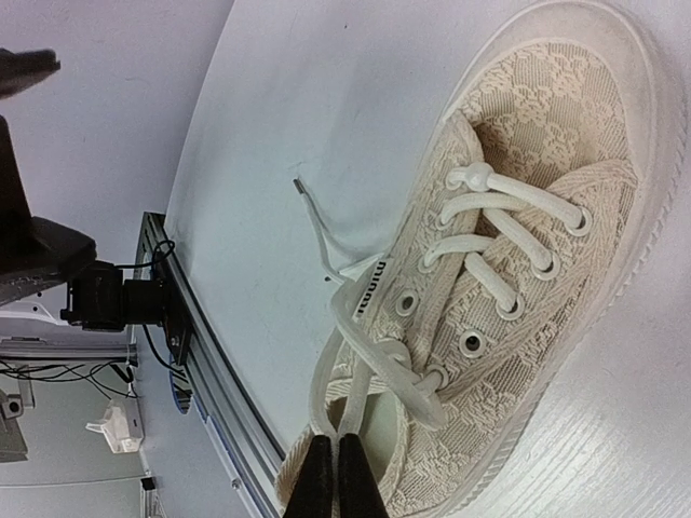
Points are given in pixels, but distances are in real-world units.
**Question:** What distance is there between the spot at pixel (148, 57) and the spot at pixel (363, 237)? Tell me briefly.
**Answer:** Estimated: 48.4cm.

**Question:** how much deeper in the frame is the spot at pixel (58, 97) than the spot at pixel (556, 86)
Answer in a sentence.
**Answer:** My estimate is 31.6cm.

**Question:** Which has the larger depth value, the spot at pixel (363, 237) or the spot at pixel (106, 490)? Answer in a sentence.
**Answer:** My answer is the spot at pixel (106, 490).

**Question:** what's the real distance the spot at pixel (556, 86) to the spot at pixel (58, 97)
Tell me briefly.
**Answer:** Around 61.6cm.

**Question:** The spot at pixel (27, 308) or the spot at pixel (519, 452), farther from camera? Answer in a sentence.
**Answer:** That would be the spot at pixel (27, 308).

**Question:** How much distance separates the camera from the spot at pixel (148, 57)? Tell me briefly.
**Answer:** Close to 46.1cm.

**Question:** Any idea how far the spot at pixel (106, 490) is from the spot at pixel (519, 452)? Tell me briefly.
**Answer:** Best guess: 190.6cm.

